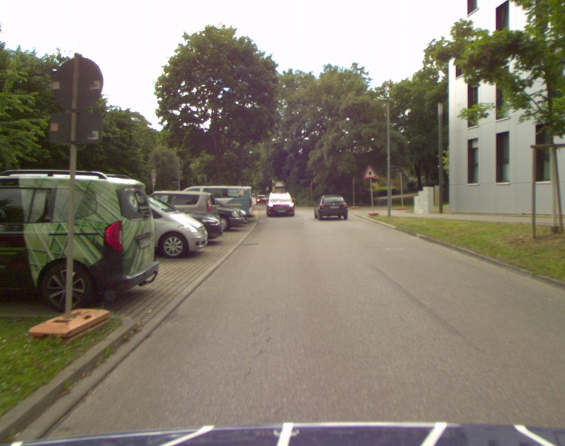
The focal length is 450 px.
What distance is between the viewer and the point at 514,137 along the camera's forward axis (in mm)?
18651

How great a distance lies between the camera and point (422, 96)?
53.6m

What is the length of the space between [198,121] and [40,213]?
2179cm

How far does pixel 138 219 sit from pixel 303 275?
3.36 metres

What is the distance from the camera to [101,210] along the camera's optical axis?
591 centimetres

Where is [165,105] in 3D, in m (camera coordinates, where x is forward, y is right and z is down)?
(27.95, -7.32, -7.39)

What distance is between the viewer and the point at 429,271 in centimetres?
860

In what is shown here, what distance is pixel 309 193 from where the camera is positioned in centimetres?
5243

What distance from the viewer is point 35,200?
578 centimetres

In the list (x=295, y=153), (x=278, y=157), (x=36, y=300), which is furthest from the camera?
(x=278, y=157)

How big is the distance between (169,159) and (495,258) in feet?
187

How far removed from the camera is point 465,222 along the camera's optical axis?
14737 millimetres

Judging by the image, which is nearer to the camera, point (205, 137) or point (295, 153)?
point (205, 137)

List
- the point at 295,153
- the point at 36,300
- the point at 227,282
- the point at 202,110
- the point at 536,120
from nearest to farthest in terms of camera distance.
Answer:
the point at 36,300, the point at 227,282, the point at 536,120, the point at 202,110, the point at 295,153

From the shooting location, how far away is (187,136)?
28.9 m

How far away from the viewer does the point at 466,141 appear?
889 inches

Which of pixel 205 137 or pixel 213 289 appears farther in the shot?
pixel 205 137

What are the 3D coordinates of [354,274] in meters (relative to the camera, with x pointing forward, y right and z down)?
(8.47, 1.34, 0.94)

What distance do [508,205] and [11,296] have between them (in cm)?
1886

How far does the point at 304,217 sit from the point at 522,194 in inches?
461

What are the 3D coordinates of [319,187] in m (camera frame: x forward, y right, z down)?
(52.86, 4.31, -4.27)

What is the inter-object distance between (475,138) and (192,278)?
1808 cm

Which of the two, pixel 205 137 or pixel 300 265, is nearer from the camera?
pixel 300 265
